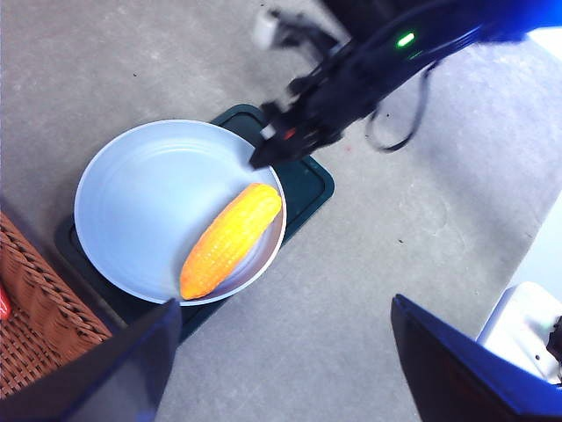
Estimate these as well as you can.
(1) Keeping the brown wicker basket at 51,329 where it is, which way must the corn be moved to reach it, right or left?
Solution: left
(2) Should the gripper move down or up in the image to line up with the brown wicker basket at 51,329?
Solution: down
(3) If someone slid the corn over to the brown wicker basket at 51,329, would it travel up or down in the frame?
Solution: down
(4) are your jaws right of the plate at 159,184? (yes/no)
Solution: yes
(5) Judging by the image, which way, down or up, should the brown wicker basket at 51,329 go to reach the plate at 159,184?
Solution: up
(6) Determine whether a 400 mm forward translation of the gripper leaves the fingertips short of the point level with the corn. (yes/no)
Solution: no
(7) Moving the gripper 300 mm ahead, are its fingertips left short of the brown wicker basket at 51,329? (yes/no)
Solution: no
